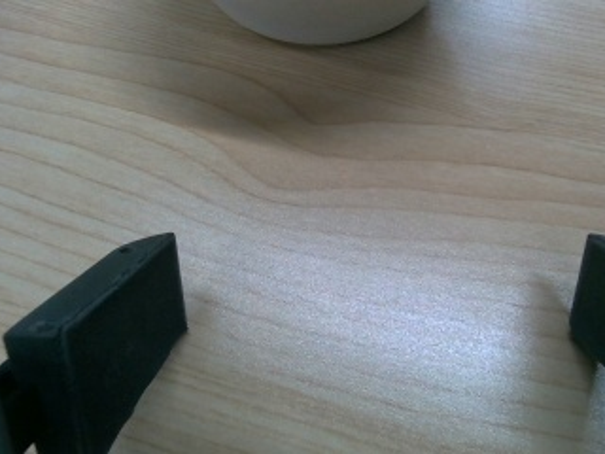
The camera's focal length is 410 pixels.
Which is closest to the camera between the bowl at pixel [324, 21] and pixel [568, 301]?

Pixel [568, 301] is closest.

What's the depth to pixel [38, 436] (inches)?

It's 2.2 in away.

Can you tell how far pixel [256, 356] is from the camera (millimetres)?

About 96 mm.

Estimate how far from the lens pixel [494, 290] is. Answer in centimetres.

I'd say 9.7 cm.

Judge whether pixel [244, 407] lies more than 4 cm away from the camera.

Yes

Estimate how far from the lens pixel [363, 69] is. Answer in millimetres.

It's roughly 133 mm from the lens.

